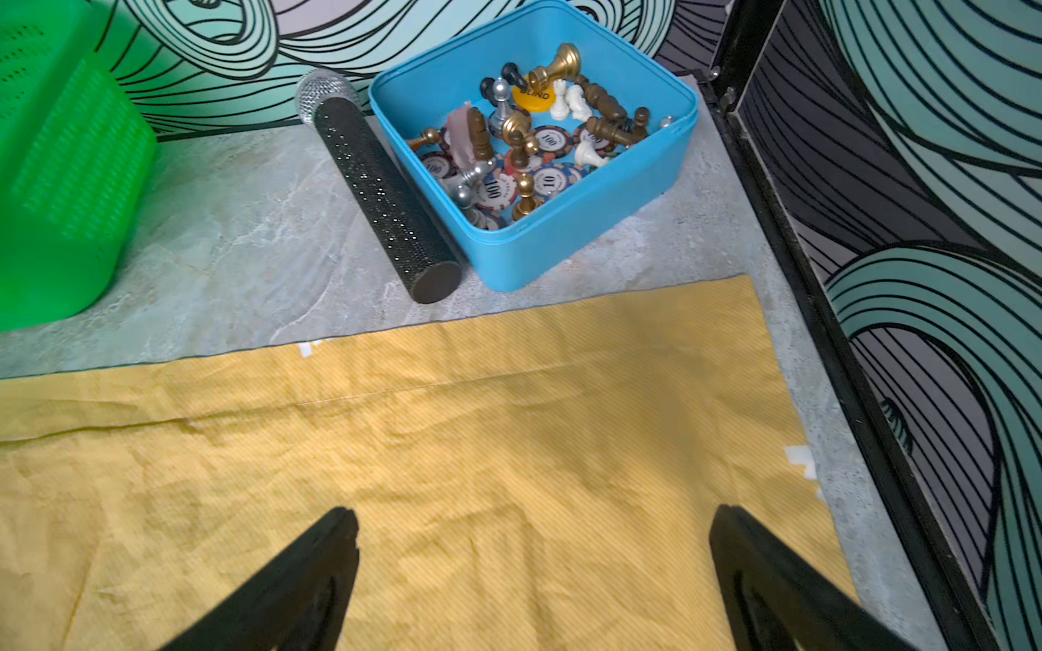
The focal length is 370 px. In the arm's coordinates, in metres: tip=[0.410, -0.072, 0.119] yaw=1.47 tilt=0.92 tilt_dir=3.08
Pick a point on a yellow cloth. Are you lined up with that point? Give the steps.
Yellow cloth: at (533, 448)
Where the gripper would land if it went straight down: (539, 523)
Error right in the image ≈ -0.003 m
Error up in the image ≈ 0.036 m
Image right, in the arm's axes = (cos(yaw), sin(yaw)) = (cos(1.47), sin(1.47)) = (0.101, 0.995)
Image up, in the arm's axes = (-sin(yaw), cos(yaw)) = (-0.995, 0.101)
Move = error right × image right + error up × image up = -0.003 × (0.101, 0.995) + 0.036 × (-0.995, 0.101) = (-0.036, 0.001) m
Goal = tip + move = (0.410, -0.072) + (-0.036, 0.001) = (0.374, -0.071) m
Distance to move = √((-0.036)² + 0.001²) = 0.036 m
Lined up (within 0.02 m)? 0.036 ≥ 0.02, so no
